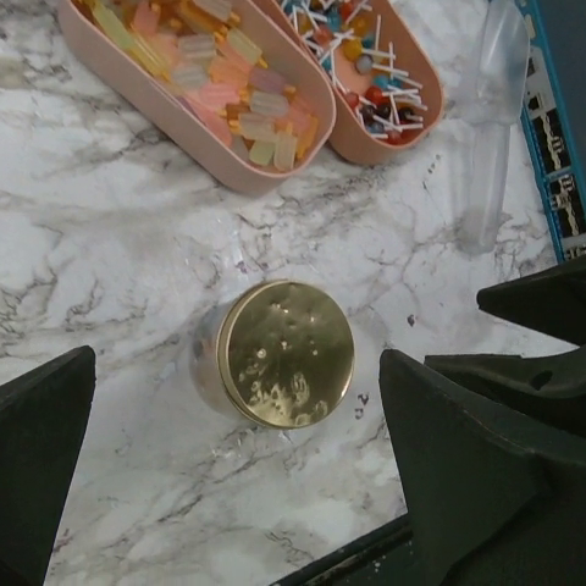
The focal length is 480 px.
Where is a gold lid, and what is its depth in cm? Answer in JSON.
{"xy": [285, 347], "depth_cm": 26.7}
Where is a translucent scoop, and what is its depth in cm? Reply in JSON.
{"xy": [496, 70], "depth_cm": 48.6}
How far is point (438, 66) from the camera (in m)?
0.45
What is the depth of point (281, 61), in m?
0.34
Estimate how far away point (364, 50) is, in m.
0.39
